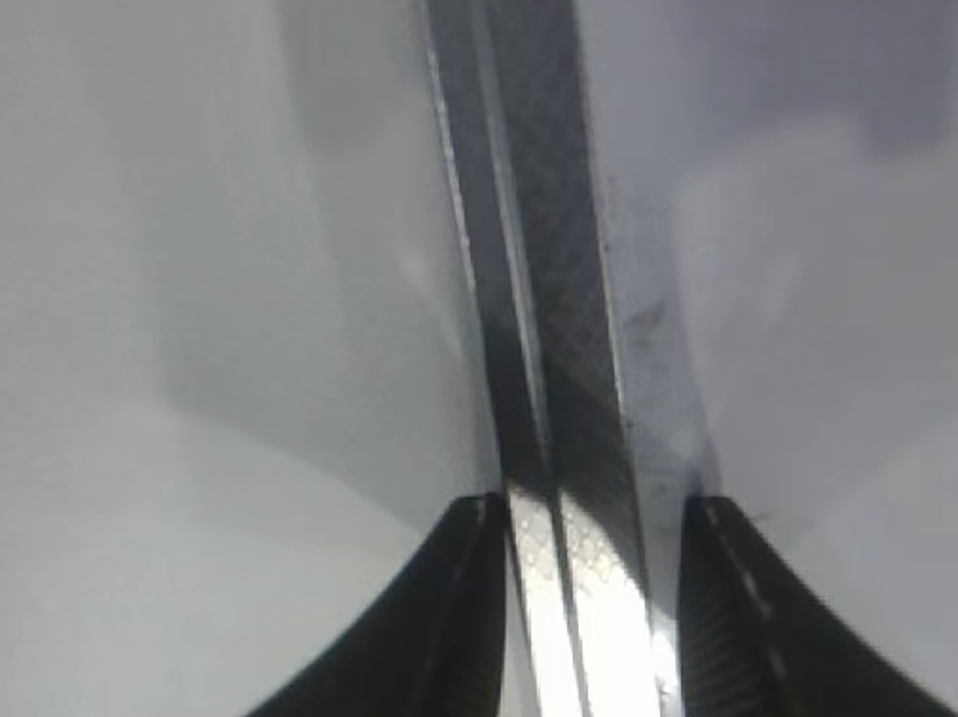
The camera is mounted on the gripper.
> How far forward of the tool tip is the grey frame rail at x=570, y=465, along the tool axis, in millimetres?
6
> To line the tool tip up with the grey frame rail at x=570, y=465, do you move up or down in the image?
up
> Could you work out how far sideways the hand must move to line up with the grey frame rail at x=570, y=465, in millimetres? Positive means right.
-3
